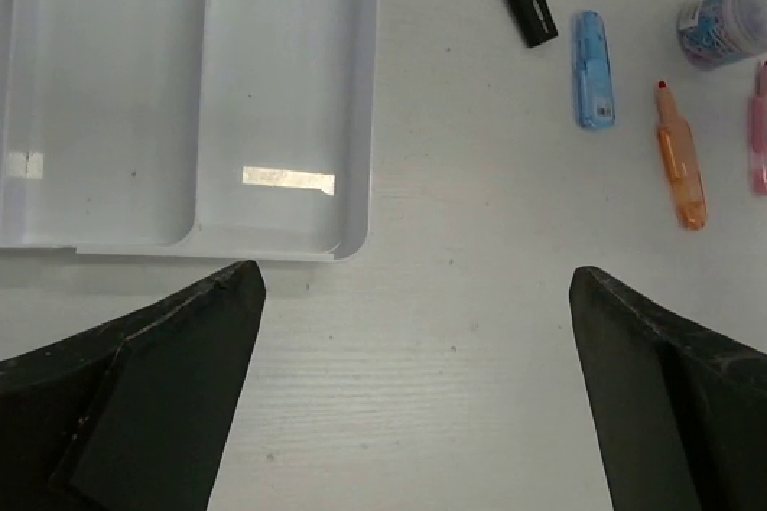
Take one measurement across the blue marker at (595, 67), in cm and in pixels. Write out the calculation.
Physical size ≈ 8.4 cm
Edge pixels: (595, 13), (595, 129)
Size in the image = 129 - 13 = 116 px
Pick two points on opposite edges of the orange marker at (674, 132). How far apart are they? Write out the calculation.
Physical size ≈ 11.8 cm
Edge pixels: (664, 80), (694, 230)
Size in the image = √((694 - 664)² + (230 - 80)²) = 153 px
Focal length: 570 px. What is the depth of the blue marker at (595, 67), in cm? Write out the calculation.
Distance from the camera = focal length × physical size / size in the image = 570 × 8.4 / 116 = 41.3 cm
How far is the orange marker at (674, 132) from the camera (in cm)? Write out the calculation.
Distance from the camera = focal length × physical size / size in the image = 570 × 11.8 / 153 = 44.0 cm
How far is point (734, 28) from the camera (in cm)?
41.0
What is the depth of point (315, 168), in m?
0.33
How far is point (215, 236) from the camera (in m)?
0.31
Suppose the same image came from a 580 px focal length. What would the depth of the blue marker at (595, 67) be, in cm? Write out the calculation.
Distance from the camera = focal length × physical size / size in the image = 580 × 8.4 / 116 = 42.0 cm
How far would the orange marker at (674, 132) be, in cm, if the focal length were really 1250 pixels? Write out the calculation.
Distance from the camera = focal length × physical size / size in the image = 1250 × 11.8 / 153 = 96.4 cm
